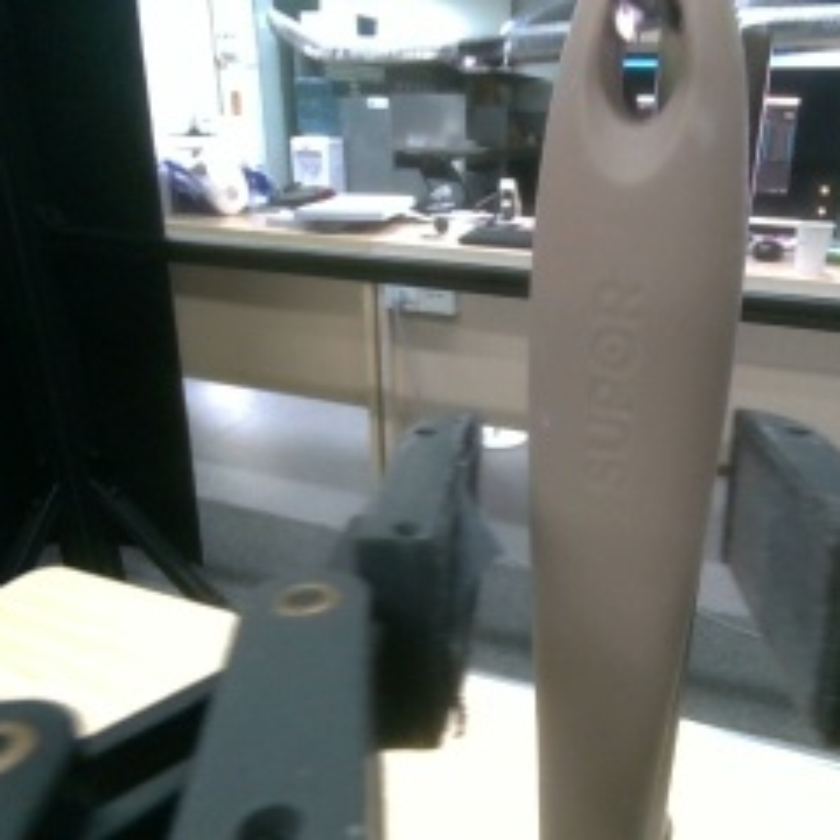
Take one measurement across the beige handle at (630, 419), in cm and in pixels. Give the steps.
Physical size ≈ 2.3 cm
Edges: (533, 417), (722, 422)
Size in pixels = √((722 - 533)² + (422 - 417)²) = 189 px
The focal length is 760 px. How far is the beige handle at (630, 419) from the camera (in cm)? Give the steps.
Depth = focal length × physical size / size in pixels = 760 × 2.3 / 189 = 9.2 cm
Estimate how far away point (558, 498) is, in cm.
10.0
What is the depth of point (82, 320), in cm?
136.0
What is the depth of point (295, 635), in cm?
6.6
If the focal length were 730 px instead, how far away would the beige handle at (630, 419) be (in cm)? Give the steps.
Depth = focal length × physical size / size in pixels = 730 × 2.3 / 189 = 8.9 cm
